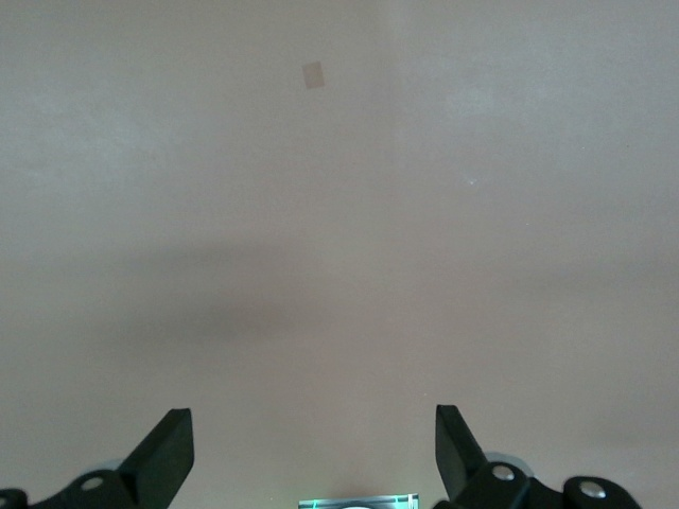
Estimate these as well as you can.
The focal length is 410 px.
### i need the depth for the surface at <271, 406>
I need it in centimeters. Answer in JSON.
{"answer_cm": 62.4}

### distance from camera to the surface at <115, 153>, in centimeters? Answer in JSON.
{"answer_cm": 53.4}

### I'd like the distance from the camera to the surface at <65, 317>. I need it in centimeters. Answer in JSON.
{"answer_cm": 59.0}

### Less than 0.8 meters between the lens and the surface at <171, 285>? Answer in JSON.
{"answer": true}

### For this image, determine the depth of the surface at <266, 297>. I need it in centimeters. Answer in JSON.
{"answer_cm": 58.1}

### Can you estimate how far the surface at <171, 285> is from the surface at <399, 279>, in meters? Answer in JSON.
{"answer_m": 0.320}

